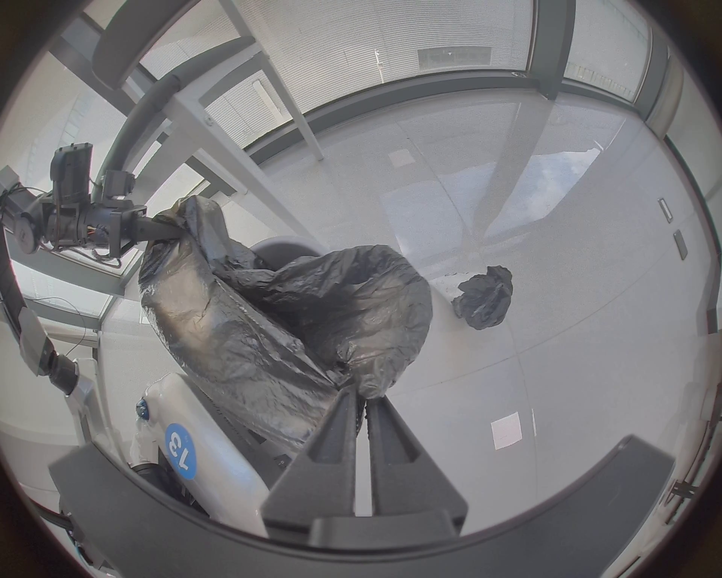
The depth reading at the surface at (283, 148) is 0.590m.
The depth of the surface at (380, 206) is 0.437m.
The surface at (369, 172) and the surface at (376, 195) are 0.087m apart.
